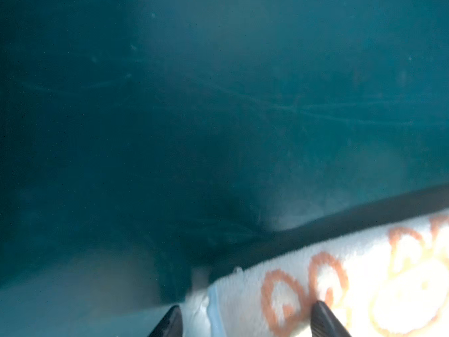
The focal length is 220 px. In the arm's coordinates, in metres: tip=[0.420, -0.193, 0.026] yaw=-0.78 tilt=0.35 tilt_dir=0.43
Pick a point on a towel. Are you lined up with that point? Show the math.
Towel: at (447, 287)
Where the gripper would land: (244, 308)
Error right in the image ≈ 0.099 m
Error up in the image ≈ -0.001 m
Image right, in the arm's axes = (cos(yaw), sin(yaw)) = (cos(-0.78), sin(-0.78)) = (0.711, -0.703)
Image up, in the arm's axes = (-sin(yaw), cos(yaw)) = (0.703, 0.711)
Move = error right * image right + error up * image up = 0.099 * (0.711, -0.703) + (-0.001) * (0.703, 0.711) = (0.070, -0.070) m
Goal = tip + move = (0.420, -0.193) + (0.070, -0.070) = (0.490, -0.263) m
Length of the move = sqrt(0.070^2 + (-0.070)^2) = 0.099 m
Lined up (within 0.02 m)? 0.099 >= 0.02, so no
